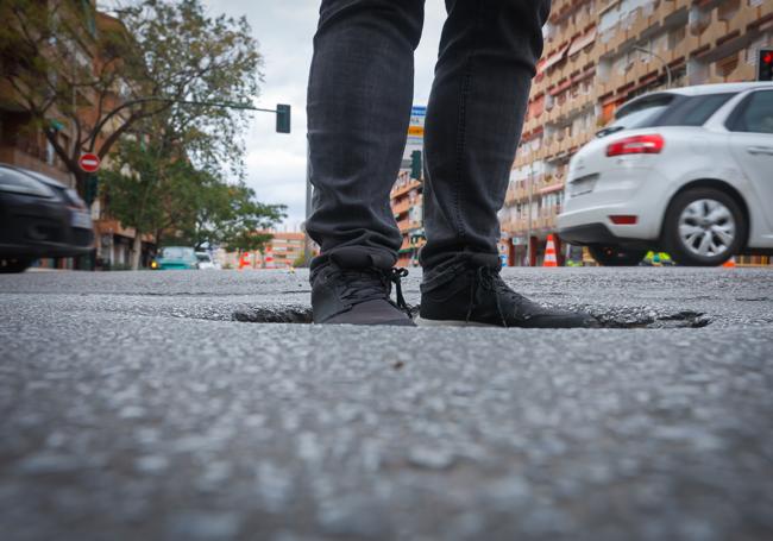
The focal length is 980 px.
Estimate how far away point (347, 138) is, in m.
1.44
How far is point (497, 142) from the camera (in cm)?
148.1
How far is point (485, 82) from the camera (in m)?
1.47
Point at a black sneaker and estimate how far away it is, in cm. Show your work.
Pixel: (485, 300)
Edge pixels: (421, 285), (597, 321)
Size in the image = √((597 − 421)² + (321 − 285)²) = 180 px
Actual size ≈ 27.0 cm
Depth = focal length × actual size / size in the image = 980 × 27.0 / 180 = 147.0 cm
